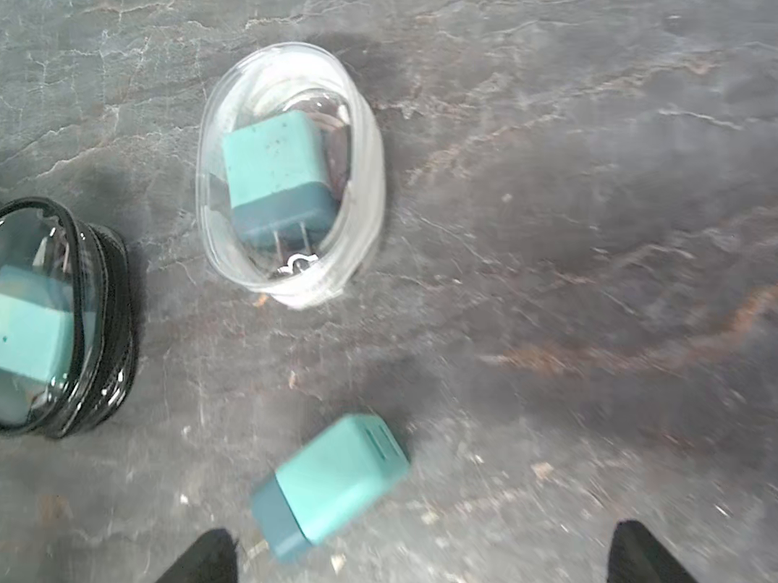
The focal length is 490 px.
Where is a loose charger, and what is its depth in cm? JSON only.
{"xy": [334, 485], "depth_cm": 16.3}
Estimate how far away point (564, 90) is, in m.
0.215
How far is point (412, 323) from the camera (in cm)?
21.0
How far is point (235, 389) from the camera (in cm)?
22.4
